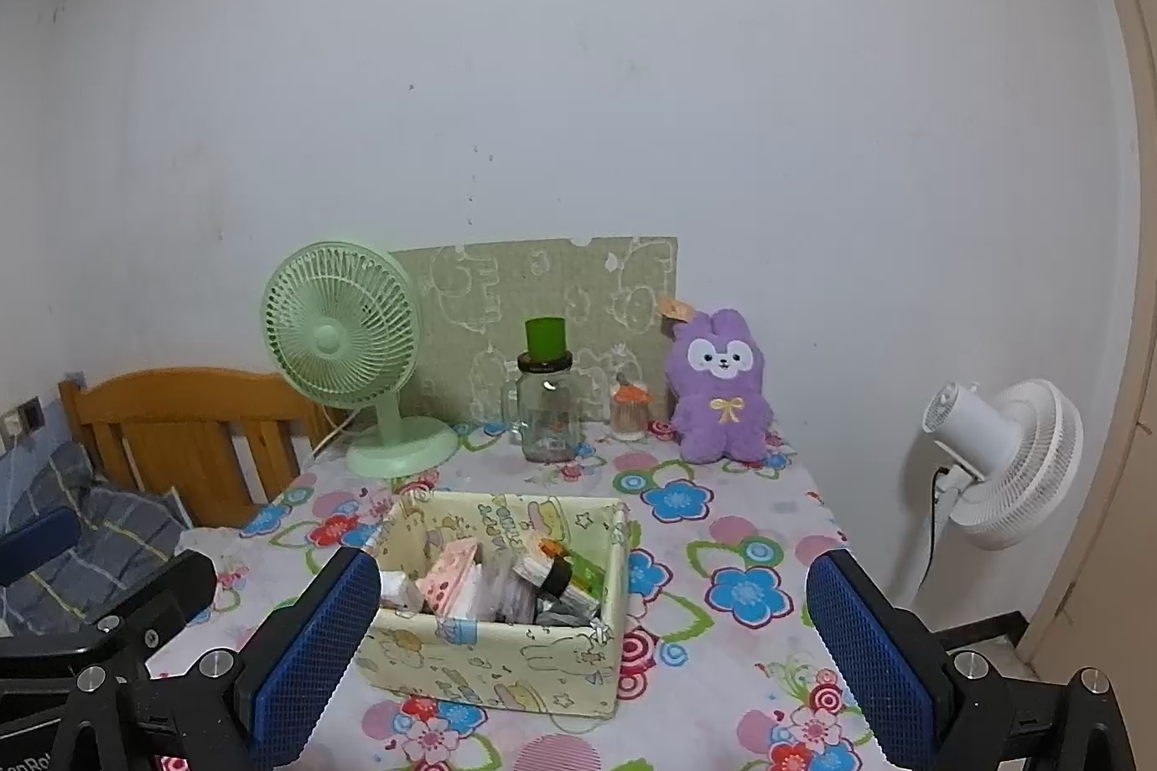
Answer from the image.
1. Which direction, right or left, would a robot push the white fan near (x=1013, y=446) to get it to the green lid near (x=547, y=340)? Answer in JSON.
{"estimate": "left"}
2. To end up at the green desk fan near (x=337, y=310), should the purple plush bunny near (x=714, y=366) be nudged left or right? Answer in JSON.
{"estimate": "left"}
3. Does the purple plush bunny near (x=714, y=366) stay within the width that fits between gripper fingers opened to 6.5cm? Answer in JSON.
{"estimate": false}
